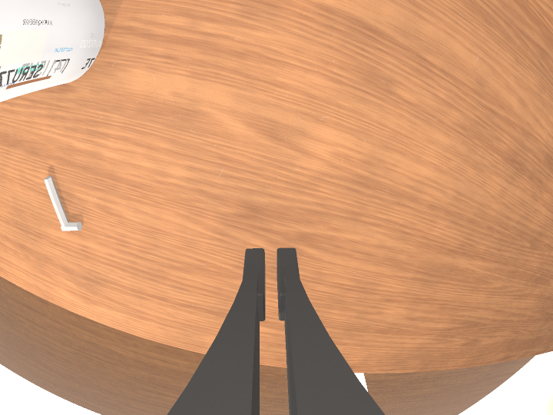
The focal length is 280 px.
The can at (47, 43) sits 91 mm from the camera.
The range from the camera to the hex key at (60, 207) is 202 mm.
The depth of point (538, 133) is 178 mm.
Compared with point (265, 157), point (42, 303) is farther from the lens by 1234 mm.
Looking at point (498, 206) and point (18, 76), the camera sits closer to point (18, 76).
